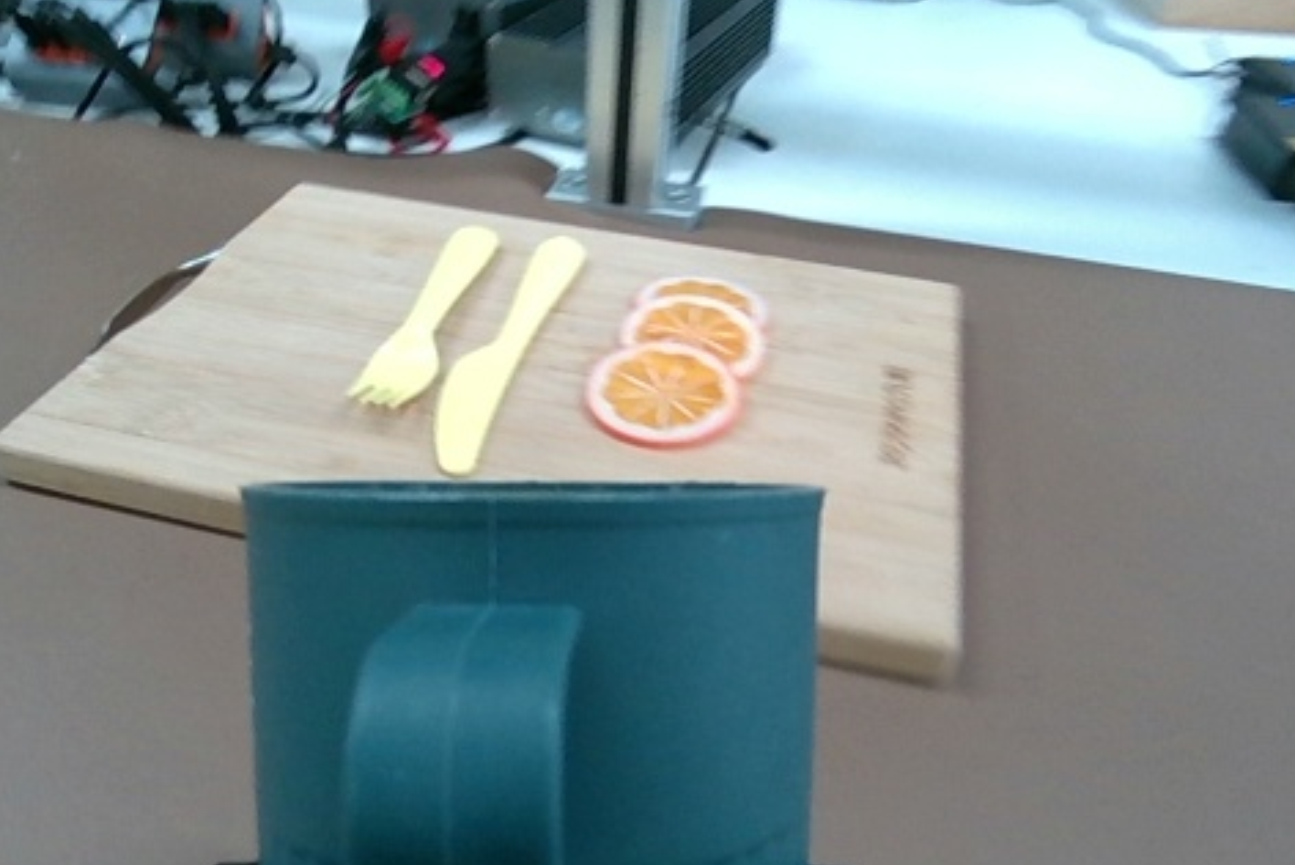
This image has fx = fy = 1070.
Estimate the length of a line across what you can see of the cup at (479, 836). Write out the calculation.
Real size ≈ 6.7 cm
Edges: (259, 836), (808, 836)
Apparent size = 808 − 259 = 549 px
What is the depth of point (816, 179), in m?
0.64
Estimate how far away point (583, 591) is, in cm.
10.9
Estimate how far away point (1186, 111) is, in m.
0.78
